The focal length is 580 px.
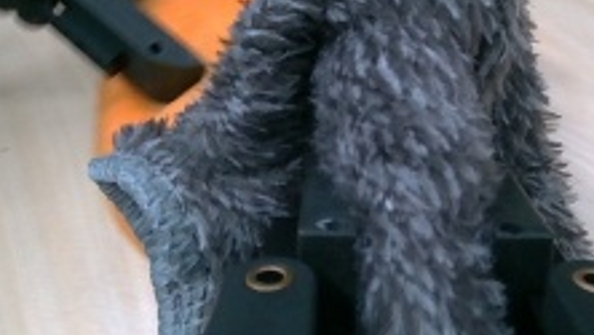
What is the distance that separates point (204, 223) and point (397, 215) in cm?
3.2

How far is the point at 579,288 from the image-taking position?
0.215ft

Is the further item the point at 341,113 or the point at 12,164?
the point at 12,164

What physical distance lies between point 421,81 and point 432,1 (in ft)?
0.037

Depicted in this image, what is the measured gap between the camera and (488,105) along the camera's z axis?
0.283 ft

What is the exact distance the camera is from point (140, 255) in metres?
0.226

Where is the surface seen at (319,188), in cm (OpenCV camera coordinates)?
(0.3, 0.3, 8.0)

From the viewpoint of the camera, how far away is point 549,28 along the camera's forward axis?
0.810ft

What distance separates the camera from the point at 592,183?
7.66 inches

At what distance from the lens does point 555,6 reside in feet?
0.836

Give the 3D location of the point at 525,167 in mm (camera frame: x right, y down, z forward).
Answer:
(39, 0, 95)

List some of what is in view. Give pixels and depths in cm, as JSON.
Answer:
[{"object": "fuzzy grey sock", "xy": [418, 76], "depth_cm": 7.4}]

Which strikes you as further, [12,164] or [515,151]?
[12,164]

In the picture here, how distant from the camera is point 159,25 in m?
0.147

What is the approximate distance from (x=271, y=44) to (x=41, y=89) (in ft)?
0.901

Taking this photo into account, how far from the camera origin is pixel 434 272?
0.068 metres

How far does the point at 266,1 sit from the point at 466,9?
0.094 ft

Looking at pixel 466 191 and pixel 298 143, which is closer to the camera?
pixel 466 191
